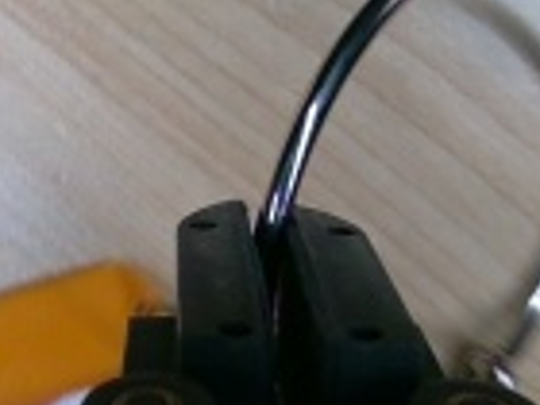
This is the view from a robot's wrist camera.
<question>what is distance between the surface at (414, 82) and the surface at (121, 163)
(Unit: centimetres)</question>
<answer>5.5 centimetres</answer>
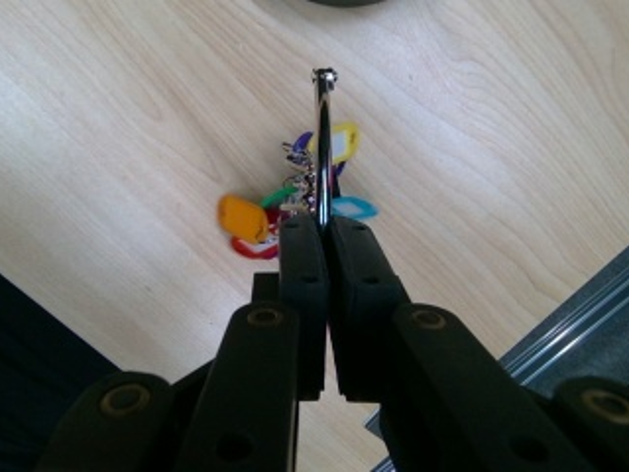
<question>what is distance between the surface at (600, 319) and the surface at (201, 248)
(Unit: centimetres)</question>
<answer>121.8 centimetres</answer>
